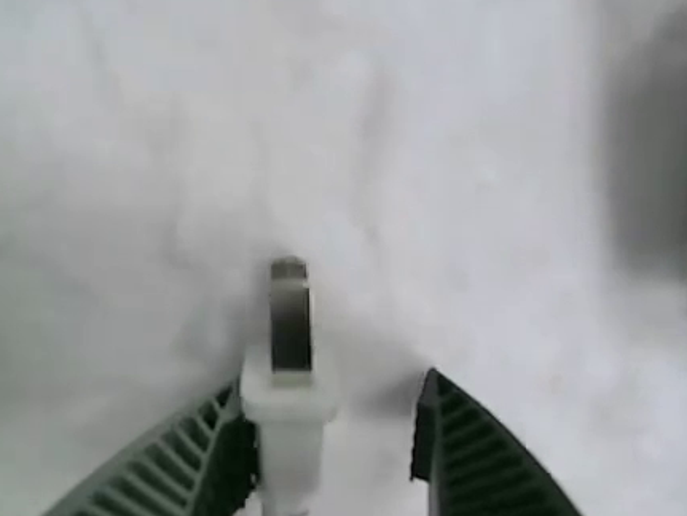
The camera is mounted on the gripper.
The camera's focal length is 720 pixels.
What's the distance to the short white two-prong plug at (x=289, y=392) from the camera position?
0.111 m

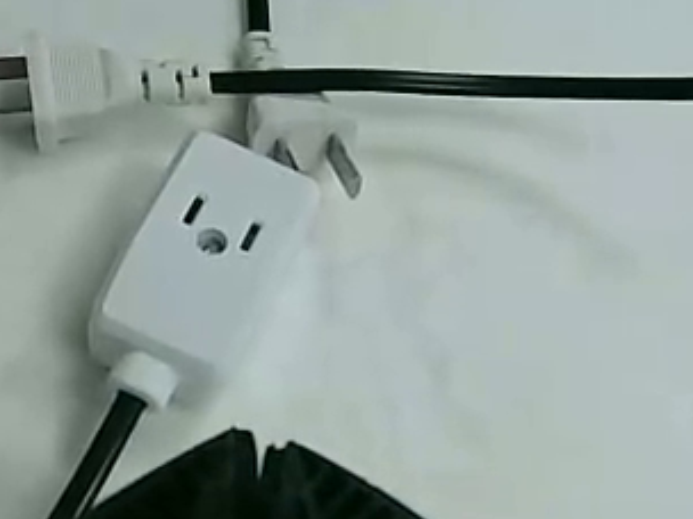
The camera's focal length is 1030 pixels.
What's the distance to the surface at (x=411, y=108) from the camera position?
0.248 m

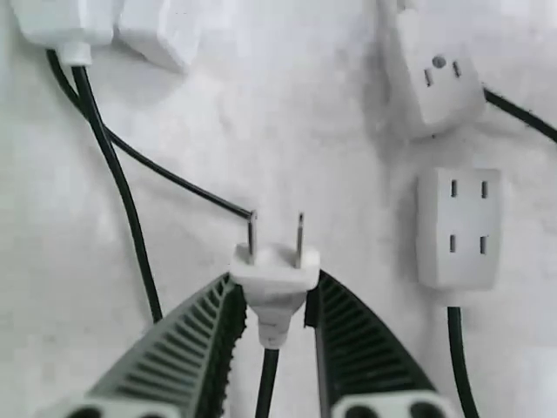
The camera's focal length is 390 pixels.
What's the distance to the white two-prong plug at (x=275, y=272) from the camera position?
0.119 m

